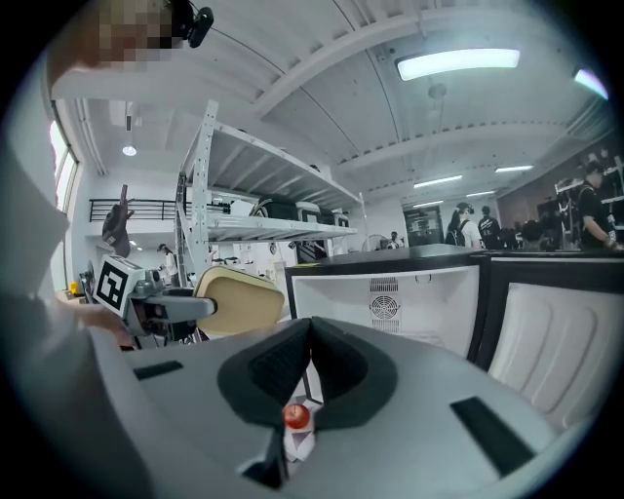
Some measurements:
Prompt: Which is nearer to us in this shot, the spot at pixel column 182, row 232 or the spot at pixel column 247, row 316?
Response: the spot at pixel column 247, row 316

Prompt: Checking: how far is the spot at pixel column 373, row 128 from my camera right now, in centimeters?
Response: 170.2 centimeters

Prompt: If I'm looking through this camera, how far away is the spot at pixel column 279, row 200, in centimeters?
Response: 94.8 centimeters

